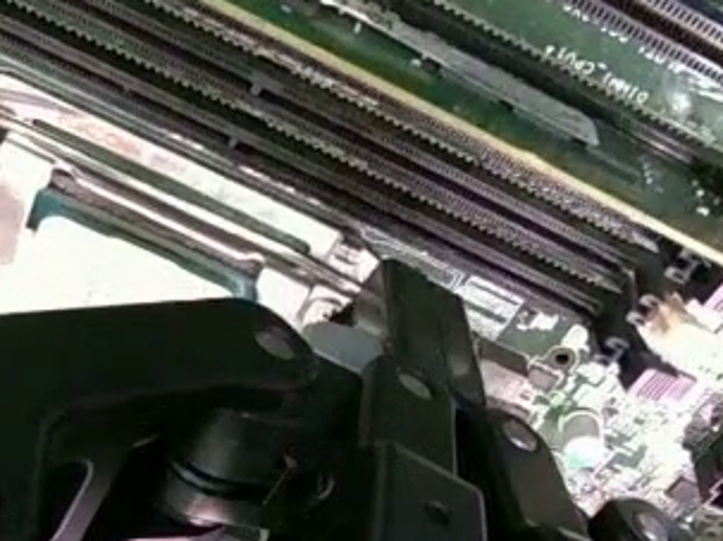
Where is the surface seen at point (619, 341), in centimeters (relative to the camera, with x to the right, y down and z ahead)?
(4.4, 1.2, 16.2)

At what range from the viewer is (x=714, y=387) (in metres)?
0.184

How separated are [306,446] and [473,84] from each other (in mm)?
55

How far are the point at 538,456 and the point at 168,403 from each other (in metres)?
0.052

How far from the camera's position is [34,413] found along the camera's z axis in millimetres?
84

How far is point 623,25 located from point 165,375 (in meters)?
0.084

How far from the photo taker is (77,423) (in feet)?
0.293

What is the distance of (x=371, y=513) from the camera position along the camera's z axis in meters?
0.087

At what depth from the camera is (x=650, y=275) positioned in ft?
0.534

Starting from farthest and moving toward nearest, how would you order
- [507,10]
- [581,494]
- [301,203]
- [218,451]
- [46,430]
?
1. [581,494]
2. [301,203]
3. [507,10]
4. [218,451]
5. [46,430]

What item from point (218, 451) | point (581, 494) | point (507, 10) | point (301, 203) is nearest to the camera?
point (218, 451)

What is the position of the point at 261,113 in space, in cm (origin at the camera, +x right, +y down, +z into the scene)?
(-1.7, -2.6, 16.2)

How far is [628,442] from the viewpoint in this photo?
0.632 ft

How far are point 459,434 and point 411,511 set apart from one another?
0.119 feet

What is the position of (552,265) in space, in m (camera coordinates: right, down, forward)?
(0.034, -0.001, 0.171)

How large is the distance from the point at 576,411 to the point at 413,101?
9.1 centimetres

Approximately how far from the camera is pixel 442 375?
0.132m

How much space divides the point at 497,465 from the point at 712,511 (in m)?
0.106

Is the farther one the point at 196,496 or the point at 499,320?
the point at 499,320

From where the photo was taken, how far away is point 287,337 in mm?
118

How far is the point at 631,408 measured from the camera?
18.8cm

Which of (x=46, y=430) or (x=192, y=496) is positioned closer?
(x=46, y=430)

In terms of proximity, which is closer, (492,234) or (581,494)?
(492,234)
